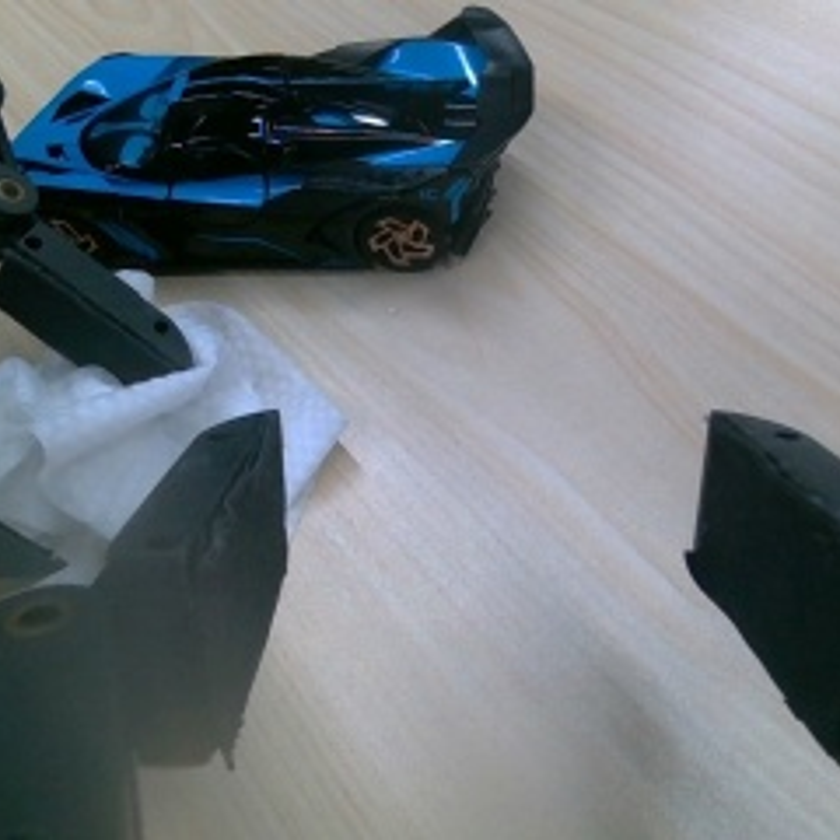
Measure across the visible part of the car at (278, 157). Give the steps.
Physical size ~ 5.5 cm
Edge pixels: (265, 56), (293, 264)
Apparent size = sqrt((293 - 265)**2 + (264 - 56)**2) = 210 px
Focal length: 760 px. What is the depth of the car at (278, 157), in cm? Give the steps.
Depth = focal length * physical size / apparent size = 760 * 5.5 / 210 = 19.9 cm
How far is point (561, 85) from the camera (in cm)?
23.7
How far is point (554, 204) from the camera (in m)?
0.208
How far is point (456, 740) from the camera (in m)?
0.135
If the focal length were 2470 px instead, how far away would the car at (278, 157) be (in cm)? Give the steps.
Depth = focal length * physical size / apparent size = 2470 * 5.5 / 210 = 64.7 cm
